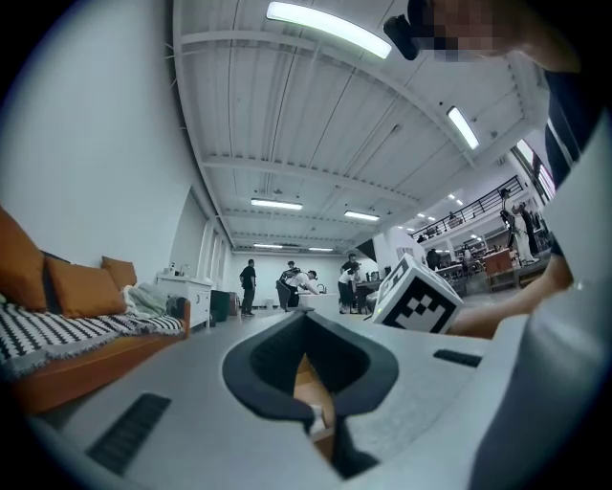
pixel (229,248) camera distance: 4.880m
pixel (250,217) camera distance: 3.956m
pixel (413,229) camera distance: 4.925m
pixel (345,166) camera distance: 2.632m
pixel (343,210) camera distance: 4.179m
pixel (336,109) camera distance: 1.596m
